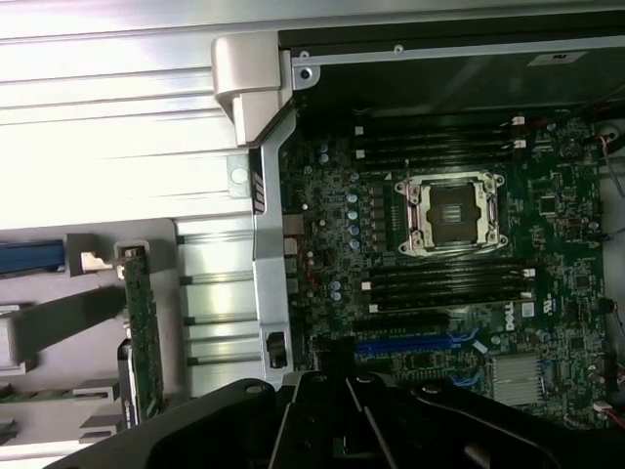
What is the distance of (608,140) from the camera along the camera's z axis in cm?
36.6

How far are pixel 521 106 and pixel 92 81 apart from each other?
1.301 feet

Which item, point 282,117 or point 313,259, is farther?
point 313,259

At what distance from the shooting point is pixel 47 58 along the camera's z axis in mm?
361

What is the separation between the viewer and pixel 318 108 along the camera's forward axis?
305mm

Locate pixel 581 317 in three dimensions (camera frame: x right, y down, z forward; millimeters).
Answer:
(253, 73, 356)

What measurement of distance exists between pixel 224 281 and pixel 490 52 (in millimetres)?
281

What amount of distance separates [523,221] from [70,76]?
1.467 feet

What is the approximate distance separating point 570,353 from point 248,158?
1.143ft

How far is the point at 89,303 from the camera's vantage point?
31.9cm

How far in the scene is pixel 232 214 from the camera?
1.199 ft

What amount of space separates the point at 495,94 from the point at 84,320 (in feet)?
1.243

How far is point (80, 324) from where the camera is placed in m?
0.302

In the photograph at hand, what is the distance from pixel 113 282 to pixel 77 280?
0.034m

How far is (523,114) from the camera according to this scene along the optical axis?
341 mm

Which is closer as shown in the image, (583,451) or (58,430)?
(583,451)

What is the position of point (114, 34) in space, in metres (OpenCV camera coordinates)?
(-0.186, -0.193, 0.359)

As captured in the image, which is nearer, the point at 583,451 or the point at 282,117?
the point at 583,451

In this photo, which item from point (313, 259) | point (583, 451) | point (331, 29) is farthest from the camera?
point (313, 259)

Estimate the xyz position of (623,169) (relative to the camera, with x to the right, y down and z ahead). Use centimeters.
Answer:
(30.1, -6.7, 36.6)

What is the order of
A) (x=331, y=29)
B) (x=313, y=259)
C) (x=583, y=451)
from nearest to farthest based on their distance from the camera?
(x=583, y=451) < (x=331, y=29) < (x=313, y=259)

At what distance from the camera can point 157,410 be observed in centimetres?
32.7

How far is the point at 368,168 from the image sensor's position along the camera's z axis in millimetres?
346
